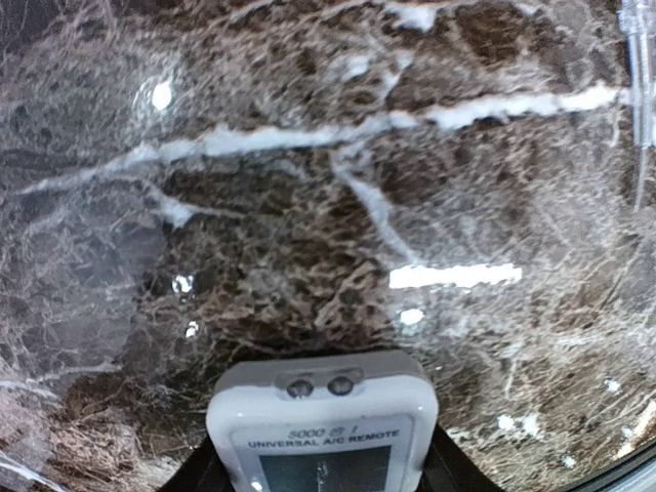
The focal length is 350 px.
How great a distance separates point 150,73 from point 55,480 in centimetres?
18.2

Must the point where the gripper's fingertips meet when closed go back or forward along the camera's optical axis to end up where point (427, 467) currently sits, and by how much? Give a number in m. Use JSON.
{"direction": "back", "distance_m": 0.020}

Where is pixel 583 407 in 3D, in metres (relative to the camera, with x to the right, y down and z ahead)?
(0.122, 0.074, 0.119)

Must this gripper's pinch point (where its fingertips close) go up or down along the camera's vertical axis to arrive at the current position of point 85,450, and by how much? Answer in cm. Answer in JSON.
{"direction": "down", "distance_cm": 2.7}

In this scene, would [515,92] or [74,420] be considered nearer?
[515,92]

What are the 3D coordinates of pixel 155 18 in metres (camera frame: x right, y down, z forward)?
(-0.036, -0.051, 0.061)

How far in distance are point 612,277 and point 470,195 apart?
0.072 metres

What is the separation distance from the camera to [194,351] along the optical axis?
89 millimetres

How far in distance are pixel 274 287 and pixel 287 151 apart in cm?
3.2

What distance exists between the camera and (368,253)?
0.083 meters

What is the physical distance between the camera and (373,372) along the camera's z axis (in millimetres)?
73

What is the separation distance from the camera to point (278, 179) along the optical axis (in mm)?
76

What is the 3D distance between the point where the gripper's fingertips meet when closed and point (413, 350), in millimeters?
35

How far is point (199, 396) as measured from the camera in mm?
94

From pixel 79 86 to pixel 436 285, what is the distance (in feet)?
0.335

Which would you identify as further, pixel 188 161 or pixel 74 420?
pixel 74 420

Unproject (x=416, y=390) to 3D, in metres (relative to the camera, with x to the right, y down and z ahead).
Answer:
(0.021, 0.031, 0.069)

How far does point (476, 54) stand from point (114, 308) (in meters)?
0.112

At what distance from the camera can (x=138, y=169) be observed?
7.2cm

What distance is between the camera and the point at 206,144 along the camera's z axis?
7.2 centimetres

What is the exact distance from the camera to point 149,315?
84 millimetres

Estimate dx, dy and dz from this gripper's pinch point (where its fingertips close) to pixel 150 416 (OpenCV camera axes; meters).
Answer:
(-0.058, 0.001, 0.004)

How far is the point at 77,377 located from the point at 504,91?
0.149 meters

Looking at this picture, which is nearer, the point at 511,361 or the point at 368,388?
the point at 368,388

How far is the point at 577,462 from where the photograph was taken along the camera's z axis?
140 mm
